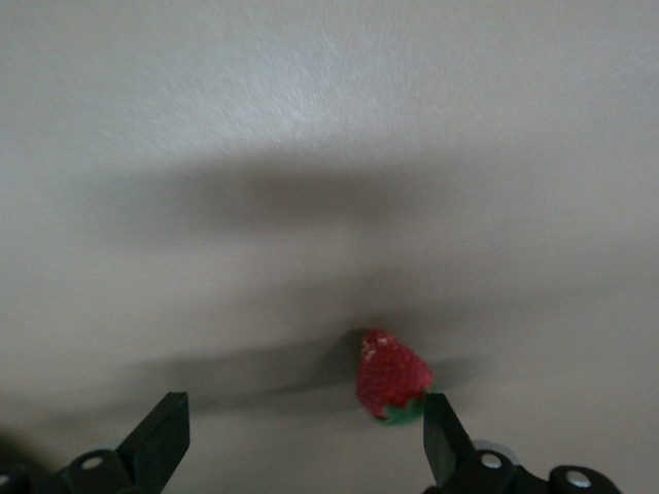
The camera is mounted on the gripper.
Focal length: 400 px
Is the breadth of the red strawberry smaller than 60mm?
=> yep
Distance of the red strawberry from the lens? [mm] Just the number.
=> 145
